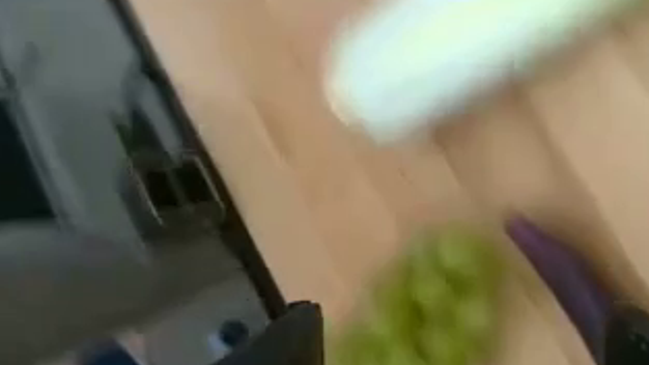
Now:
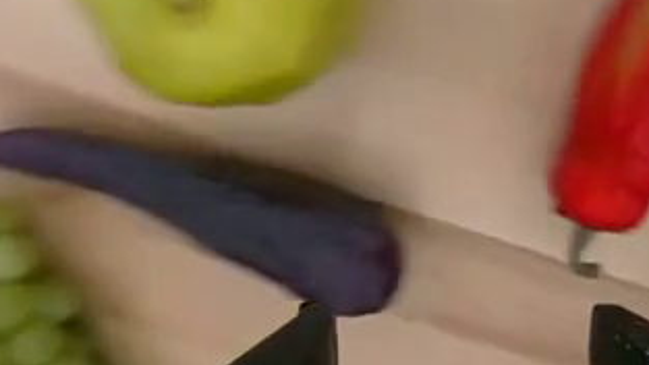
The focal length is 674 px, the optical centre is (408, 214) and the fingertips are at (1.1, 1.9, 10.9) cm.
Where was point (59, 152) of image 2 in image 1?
[572, 278]
